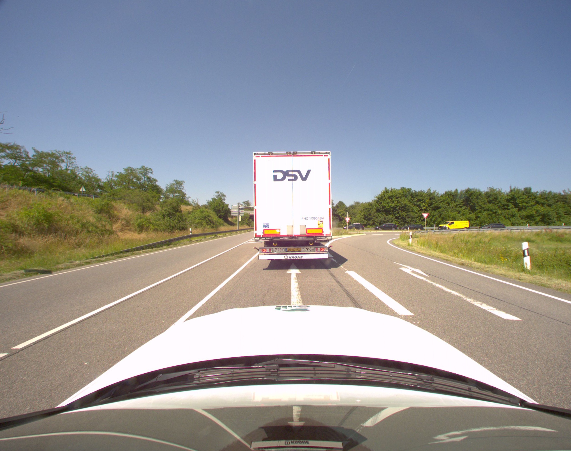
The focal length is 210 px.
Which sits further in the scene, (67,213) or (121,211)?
(121,211)

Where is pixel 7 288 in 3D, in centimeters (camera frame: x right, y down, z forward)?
(-730, 165, 554)

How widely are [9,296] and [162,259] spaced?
5.38 meters

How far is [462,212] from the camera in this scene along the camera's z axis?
52.5m

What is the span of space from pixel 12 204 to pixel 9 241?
6880mm

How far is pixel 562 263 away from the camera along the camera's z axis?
8520 millimetres

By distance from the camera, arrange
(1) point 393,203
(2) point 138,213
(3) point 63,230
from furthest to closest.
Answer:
1. (1) point 393,203
2. (2) point 138,213
3. (3) point 63,230

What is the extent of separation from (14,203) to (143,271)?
13597mm

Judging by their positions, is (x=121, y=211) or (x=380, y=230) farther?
(x=380, y=230)

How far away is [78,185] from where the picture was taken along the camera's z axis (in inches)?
1372

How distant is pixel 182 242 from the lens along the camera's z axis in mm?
18490

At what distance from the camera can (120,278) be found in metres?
6.34

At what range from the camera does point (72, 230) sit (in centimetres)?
1499

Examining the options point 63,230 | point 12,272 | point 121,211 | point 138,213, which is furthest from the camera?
point 138,213

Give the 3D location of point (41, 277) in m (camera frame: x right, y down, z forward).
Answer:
(-7.78, 1.65, 6.69)

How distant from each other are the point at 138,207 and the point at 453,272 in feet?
101

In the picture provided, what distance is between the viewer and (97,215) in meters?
18.0

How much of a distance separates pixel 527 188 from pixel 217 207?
3366 inches

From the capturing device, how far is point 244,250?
514 inches

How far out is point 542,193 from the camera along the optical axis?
176 feet

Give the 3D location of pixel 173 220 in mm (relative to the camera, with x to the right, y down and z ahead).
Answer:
(-15073, -439, 27708)

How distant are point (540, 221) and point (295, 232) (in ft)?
233

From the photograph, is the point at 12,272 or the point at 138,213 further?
the point at 138,213
